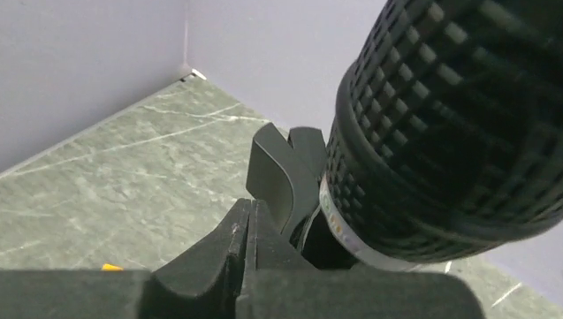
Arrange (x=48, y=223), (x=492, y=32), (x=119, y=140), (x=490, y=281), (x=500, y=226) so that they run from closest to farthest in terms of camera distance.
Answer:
(x=492, y=32), (x=500, y=226), (x=48, y=223), (x=490, y=281), (x=119, y=140)

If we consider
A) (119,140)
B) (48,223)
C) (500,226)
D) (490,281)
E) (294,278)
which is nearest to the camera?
(294,278)

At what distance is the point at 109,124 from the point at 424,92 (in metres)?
0.635

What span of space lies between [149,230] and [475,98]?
19.26 inches

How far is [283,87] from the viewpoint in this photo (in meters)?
0.637

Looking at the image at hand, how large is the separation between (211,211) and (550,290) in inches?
18.05

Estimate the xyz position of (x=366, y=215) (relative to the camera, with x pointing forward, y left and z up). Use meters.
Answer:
(0.098, -0.021, -0.014)

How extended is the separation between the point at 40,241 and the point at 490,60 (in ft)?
1.765

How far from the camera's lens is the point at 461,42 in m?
0.066

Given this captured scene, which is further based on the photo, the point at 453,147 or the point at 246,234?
the point at 246,234

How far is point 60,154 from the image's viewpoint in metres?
0.566

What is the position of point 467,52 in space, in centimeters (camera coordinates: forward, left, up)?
(6.6, -3.1, 1.8)

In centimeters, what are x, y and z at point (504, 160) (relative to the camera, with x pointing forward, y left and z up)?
(7.2, -4.1, 0.0)

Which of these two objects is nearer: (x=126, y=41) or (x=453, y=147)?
(x=453, y=147)

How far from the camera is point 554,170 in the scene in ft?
0.238

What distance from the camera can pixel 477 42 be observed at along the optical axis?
6.5 centimetres

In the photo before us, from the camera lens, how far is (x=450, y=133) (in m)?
0.074

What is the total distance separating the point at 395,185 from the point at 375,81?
0.023 m

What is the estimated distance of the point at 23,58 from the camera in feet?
1.652

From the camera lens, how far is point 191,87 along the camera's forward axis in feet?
2.352

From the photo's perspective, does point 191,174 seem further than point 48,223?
Yes

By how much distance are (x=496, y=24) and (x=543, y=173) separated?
0.099 feet

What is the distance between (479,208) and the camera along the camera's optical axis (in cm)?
8.1
